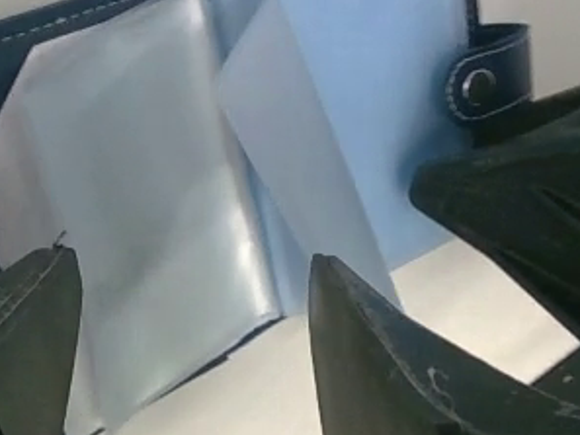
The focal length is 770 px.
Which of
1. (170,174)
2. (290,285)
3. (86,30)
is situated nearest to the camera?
(86,30)

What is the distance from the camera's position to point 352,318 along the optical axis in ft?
0.351

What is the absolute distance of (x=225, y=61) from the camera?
182 mm

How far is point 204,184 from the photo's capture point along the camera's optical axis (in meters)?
0.189

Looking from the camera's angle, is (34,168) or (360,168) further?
(360,168)

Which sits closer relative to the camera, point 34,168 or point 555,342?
point 34,168

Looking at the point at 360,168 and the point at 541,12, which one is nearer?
the point at 360,168

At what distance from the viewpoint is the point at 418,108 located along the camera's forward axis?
0.215 m

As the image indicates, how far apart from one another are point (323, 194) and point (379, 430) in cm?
11.5

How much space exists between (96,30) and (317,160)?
6.5 cm

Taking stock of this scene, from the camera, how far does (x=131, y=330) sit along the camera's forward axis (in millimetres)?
192

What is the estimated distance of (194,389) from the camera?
0.700 ft

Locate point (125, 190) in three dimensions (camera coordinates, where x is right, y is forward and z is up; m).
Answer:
(-0.039, 0.180, 0.007)

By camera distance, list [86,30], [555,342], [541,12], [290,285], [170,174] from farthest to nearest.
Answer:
[555,342], [541,12], [290,285], [170,174], [86,30]

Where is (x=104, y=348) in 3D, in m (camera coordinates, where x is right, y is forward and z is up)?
(-0.047, 0.190, -0.033)

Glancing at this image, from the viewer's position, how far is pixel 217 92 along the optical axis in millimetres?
184

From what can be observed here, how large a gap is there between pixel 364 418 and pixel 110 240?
10.3 centimetres

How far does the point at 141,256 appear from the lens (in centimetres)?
18.7

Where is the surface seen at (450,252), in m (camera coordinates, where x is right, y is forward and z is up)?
(0.051, 0.253, -0.011)

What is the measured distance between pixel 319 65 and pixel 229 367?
8.8cm

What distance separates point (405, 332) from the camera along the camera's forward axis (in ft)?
0.334

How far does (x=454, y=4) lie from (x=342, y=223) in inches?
2.71

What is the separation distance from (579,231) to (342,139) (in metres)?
0.062
